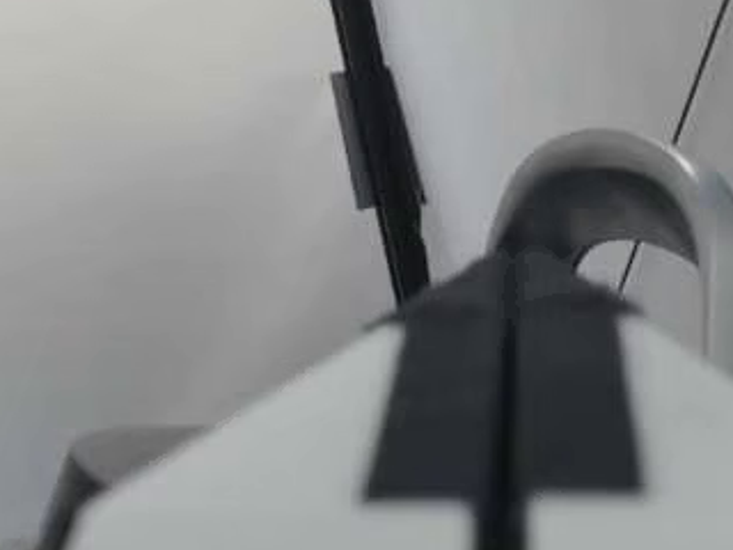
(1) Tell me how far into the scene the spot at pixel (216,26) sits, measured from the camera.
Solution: 94.3 cm.
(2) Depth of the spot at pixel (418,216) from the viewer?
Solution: 75.4 cm.
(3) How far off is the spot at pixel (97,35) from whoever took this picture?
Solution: 96.2 cm.
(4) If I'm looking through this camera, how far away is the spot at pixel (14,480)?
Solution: 100.0 cm.
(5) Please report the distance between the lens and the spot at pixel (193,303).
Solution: 96.2 cm.
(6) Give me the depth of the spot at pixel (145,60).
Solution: 95.6 cm.
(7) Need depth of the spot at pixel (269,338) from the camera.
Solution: 95.7 cm.
